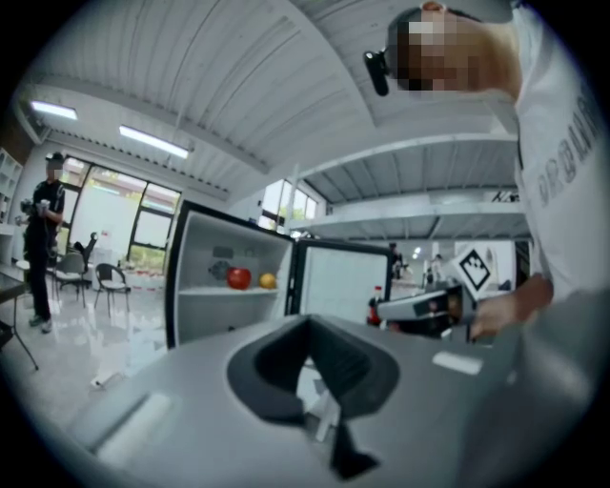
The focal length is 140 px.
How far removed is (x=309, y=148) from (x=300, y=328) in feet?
7.948

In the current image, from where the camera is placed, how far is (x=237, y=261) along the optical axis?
0.595 m

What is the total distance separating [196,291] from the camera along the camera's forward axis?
311mm

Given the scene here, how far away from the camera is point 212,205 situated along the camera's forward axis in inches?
130.41

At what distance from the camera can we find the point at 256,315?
1.995 ft

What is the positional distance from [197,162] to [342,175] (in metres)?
2.998

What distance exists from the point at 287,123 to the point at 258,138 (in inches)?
21.55

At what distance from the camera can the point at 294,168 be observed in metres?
1.148

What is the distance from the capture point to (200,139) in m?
1.523

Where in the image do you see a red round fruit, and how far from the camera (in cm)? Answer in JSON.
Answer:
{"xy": [238, 277], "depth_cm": 41.9}

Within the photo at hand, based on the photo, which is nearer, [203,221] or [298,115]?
[203,221]

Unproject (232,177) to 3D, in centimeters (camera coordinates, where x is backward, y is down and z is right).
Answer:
(-289.2, -150.4, -168.6)

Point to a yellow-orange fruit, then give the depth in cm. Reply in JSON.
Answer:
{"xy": [267, 281], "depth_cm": 50.6}

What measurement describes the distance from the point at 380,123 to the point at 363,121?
256mm

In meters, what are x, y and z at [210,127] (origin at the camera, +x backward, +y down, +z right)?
(-1.521, -1.706, -1.404)

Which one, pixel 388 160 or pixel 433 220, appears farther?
pixel 388 160

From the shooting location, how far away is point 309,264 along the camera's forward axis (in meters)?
0.541

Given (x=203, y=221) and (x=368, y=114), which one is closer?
(x=203, y=221)

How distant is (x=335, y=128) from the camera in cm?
155.5
